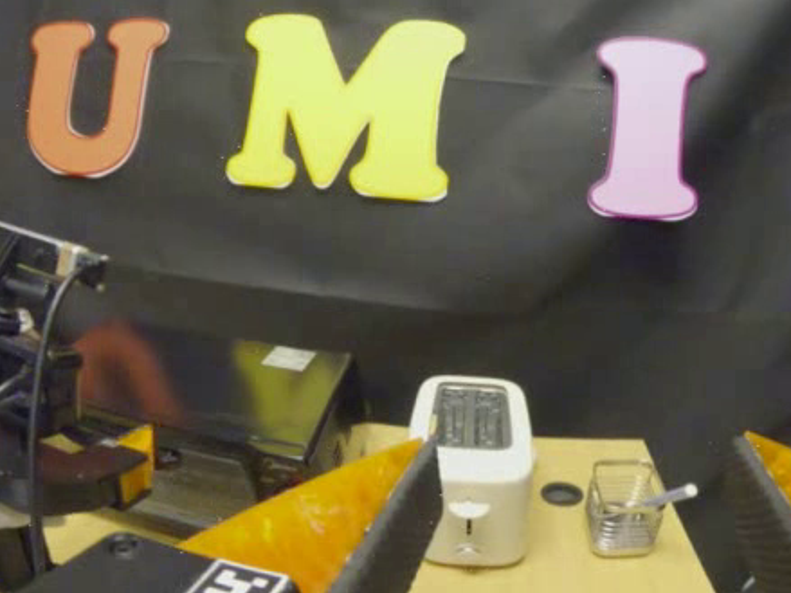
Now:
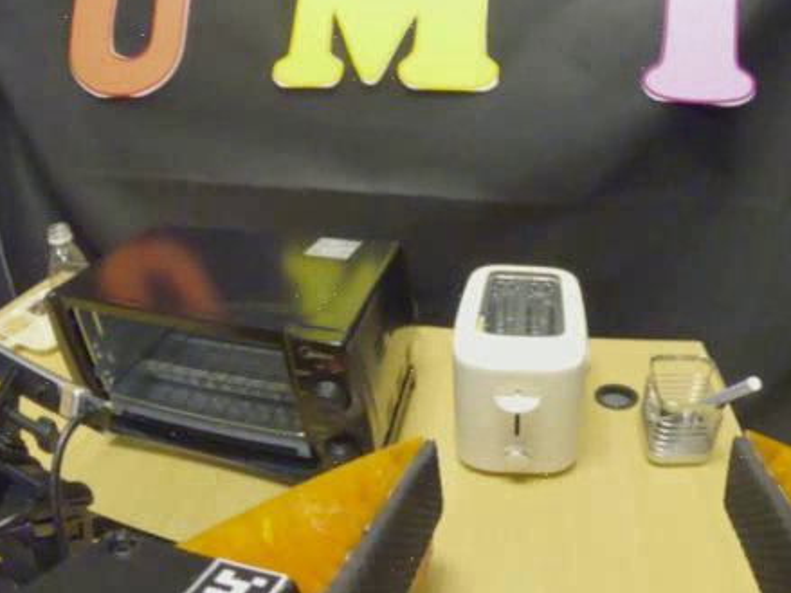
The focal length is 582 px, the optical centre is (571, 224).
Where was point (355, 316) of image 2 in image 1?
[315, 427]
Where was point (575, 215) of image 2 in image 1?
[521, 324]
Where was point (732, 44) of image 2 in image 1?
[676, 159]
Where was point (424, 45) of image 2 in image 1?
[375, 152]
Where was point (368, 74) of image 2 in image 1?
[320, 178]
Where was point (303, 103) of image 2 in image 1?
[256, 201]
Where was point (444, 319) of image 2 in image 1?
[397, 421]
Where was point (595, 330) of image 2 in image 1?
[541, 435]
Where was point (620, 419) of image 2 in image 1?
[566, 514]
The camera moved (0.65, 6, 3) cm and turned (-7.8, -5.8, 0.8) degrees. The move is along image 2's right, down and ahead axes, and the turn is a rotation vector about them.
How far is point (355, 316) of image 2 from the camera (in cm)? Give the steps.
Same point in image 1: (315, 427)
Lens distortion: too large to triangulate
Depth by eye ≈ 45.8 cm
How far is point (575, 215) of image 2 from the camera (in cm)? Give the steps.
Same point in image 1: (521, 324)
Lens distortion: too large to triangulate
Depth by eye ≈ 85.2 cm
